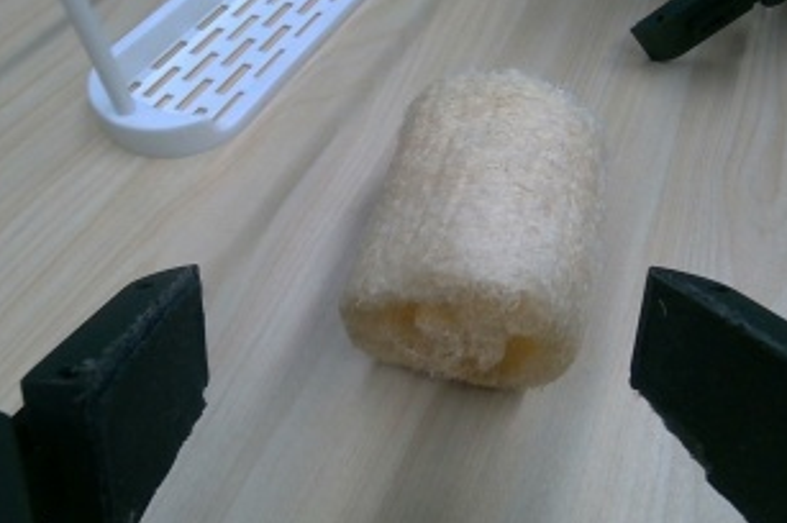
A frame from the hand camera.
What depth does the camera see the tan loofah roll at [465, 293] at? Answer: Approximately 11.9 cm.
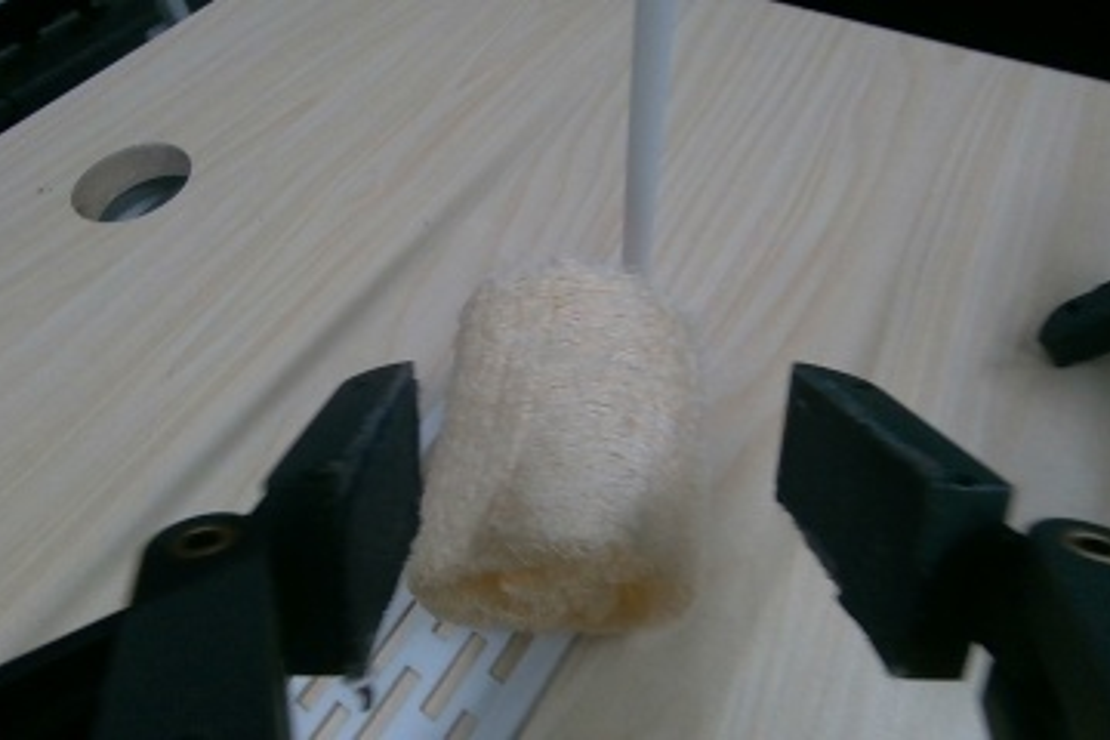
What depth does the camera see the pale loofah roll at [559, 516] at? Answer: Approximately 12.7 cm.
